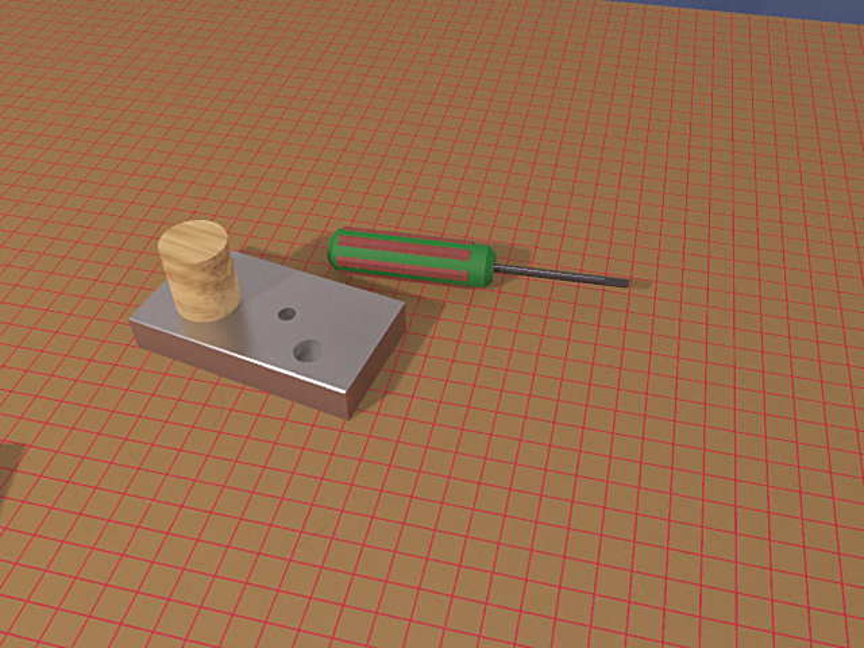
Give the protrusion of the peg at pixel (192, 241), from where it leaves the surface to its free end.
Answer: 3.0 cm
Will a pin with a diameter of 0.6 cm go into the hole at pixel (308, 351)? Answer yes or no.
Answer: yes
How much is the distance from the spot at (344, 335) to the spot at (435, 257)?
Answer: 5.6 cm
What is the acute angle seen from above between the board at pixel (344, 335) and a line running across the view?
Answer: 24°
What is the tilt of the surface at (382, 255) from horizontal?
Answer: 53°
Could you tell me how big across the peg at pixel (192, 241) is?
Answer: 2.5 cm
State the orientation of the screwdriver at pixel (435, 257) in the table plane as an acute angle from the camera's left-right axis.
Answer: 11°
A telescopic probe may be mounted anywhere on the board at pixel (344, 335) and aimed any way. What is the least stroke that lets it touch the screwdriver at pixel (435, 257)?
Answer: 1.5 cm
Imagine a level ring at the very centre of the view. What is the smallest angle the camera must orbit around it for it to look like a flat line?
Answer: 45°
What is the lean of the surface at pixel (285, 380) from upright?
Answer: 1°
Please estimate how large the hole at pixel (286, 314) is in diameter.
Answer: 0.7 cm
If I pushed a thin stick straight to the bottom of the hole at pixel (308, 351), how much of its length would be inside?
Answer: 0.6 cm
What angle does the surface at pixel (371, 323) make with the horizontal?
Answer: 0°
